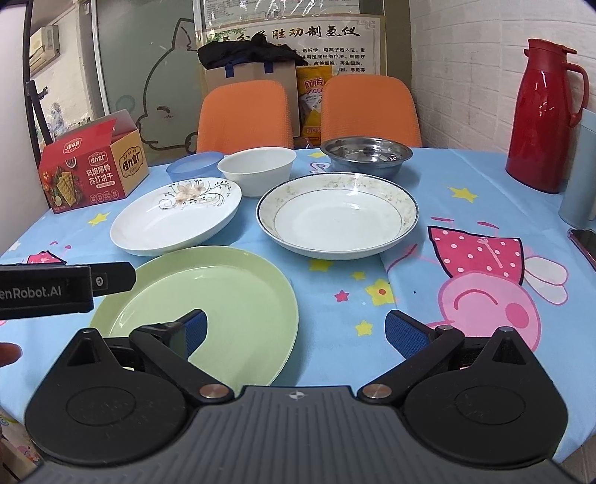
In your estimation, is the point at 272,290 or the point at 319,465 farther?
the point at 272,290

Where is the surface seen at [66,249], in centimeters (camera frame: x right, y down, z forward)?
(-36.3, 1.1, 32.4)

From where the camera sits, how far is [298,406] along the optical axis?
0.051m

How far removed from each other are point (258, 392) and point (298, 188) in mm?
323

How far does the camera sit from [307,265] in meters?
0.265

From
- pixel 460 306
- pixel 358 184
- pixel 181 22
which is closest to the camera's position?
pixel 460 306

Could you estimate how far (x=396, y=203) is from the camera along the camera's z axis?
1.038 ft

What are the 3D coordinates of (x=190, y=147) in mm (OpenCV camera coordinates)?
(-656, -577, 1529)

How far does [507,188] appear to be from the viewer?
0.383 m

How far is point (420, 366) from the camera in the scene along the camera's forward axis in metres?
0.065

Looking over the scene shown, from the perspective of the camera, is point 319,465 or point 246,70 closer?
point 319,465

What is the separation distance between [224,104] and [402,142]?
2.199 ft

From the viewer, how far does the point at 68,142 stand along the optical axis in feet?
1.295

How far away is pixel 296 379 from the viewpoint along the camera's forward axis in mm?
171

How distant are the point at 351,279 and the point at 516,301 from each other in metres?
0.163

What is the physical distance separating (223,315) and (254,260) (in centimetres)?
5.9

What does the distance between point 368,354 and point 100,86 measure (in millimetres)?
2013

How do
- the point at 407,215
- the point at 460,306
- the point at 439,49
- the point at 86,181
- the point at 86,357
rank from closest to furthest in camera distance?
the point at 86,357 < the point at 460,306 < the point at 407,215 < the point at 86,181 < the point at 439,49

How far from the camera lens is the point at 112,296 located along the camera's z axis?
0.719ft

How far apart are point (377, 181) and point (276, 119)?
0.674 metres

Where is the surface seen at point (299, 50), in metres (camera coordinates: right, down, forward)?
(0.004, -0.965, 1.160)

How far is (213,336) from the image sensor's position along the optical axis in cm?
20.2

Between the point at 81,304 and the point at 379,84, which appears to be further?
the point at 379,84
